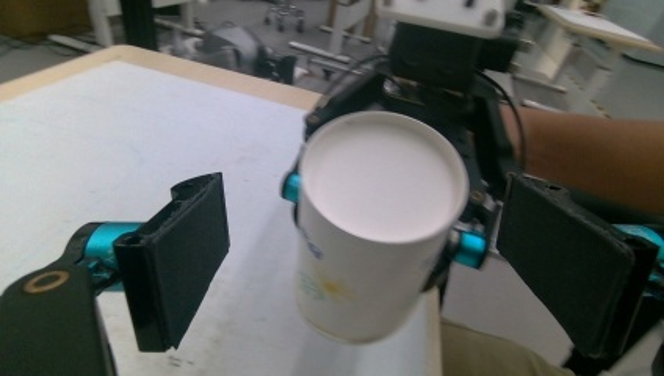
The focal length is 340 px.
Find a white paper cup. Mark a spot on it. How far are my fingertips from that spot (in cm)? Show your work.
Where the fingertips would meet: at (363, 206), depth ~ 11.2 cm
White paper cup: at (384, 190), depth ~ 11.4 cm
Forward = object depth - fingertip depth = 11.4 - 11.2 = 0.2 cm
Right of the fingertips ~ 0.7 cm
Down from the fingertips ~ -0.5 cm
Straight-line distance = sqrt(forward**2 + right**2 + down**2) = sqrt(0.2**2 + 0.7**2 + (-0.5)**2) = 0.9 cm
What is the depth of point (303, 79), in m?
2.159
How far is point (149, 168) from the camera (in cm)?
34.7
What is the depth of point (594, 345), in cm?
6.6
